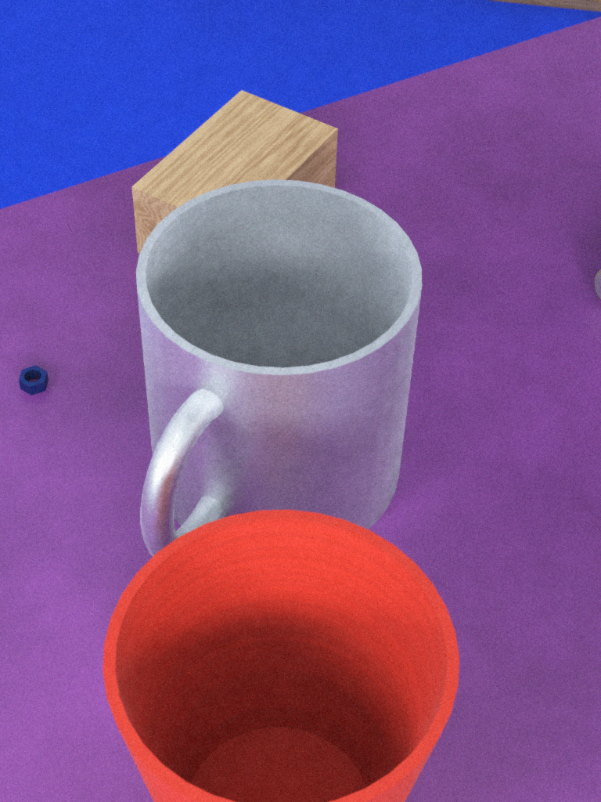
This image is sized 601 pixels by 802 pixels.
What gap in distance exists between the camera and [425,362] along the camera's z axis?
1.728ft

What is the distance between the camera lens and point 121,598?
34.2cm

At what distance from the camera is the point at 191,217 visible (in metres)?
0.45

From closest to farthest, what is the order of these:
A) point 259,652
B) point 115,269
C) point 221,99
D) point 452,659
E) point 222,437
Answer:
point 452,659
point 259,652
point 222,437
point 115,269
point 221,99

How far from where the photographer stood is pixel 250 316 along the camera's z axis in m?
0.49

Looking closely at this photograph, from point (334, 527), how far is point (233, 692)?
0.07 m

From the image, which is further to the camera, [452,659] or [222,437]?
[222,437]

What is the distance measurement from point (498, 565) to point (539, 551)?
0.02 m

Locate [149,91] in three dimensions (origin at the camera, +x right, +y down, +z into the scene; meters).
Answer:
(-0.201, -0.411, 1.806)

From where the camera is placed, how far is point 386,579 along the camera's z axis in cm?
35.8

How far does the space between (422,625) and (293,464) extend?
0.09 m

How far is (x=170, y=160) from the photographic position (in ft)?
1.81

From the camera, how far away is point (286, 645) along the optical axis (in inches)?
15.44

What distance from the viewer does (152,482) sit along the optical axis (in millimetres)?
395

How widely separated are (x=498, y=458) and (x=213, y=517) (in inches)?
4.51

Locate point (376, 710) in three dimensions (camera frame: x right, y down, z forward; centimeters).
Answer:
(2.1, 8.8, 38.7)

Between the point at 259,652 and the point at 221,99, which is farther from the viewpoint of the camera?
the point at 221,99
